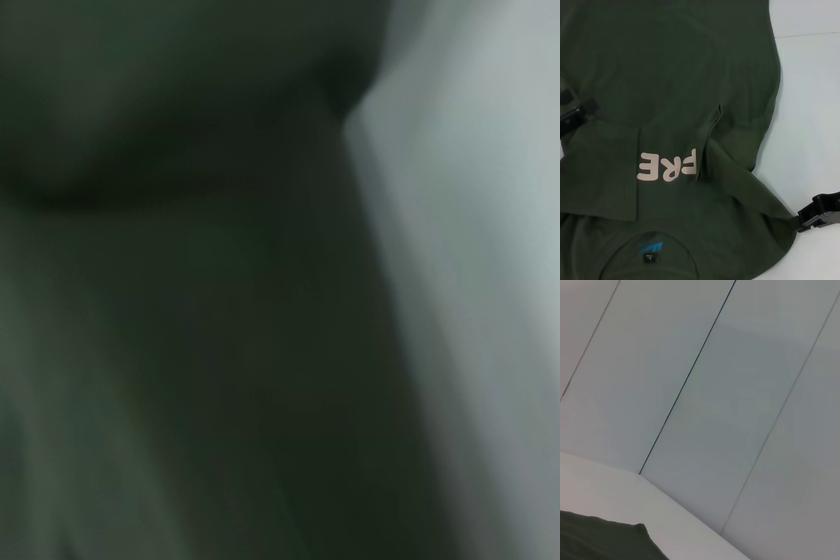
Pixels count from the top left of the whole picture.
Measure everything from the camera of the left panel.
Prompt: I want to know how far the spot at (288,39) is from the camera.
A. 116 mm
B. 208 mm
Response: B

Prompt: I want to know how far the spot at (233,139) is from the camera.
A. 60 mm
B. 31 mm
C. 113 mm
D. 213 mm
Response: D

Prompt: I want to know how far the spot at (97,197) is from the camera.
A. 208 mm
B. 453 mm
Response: A

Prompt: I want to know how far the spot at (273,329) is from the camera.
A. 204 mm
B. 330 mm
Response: A

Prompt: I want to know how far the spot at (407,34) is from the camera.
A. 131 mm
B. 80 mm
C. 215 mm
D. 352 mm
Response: C

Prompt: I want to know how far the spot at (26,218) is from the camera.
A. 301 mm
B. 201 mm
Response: B

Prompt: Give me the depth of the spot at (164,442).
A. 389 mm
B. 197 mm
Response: B

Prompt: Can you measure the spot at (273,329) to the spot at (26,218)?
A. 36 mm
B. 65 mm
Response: A

